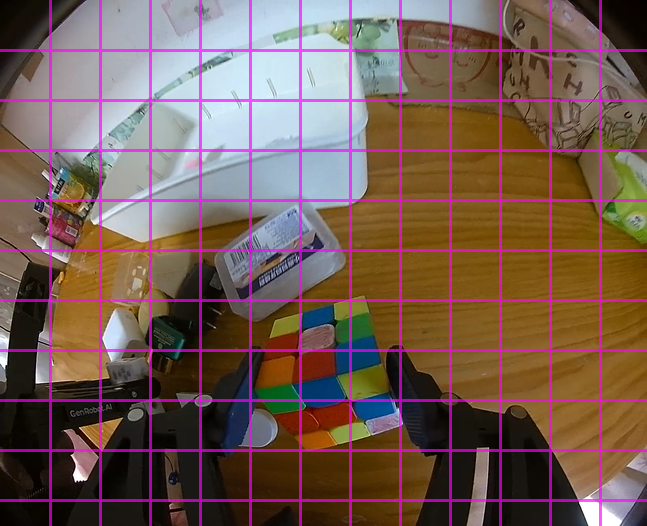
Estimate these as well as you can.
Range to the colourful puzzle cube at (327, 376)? 9.1 centimetres
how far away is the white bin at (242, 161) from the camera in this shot 13.3 centimetres
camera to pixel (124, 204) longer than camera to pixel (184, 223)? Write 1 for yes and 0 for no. 0
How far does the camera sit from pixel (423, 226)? 18.2 centimetres
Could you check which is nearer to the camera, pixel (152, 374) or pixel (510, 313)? pixel (510, 313)
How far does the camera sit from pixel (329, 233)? 16.1 centimetres
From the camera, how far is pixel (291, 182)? 16.0 centimetres
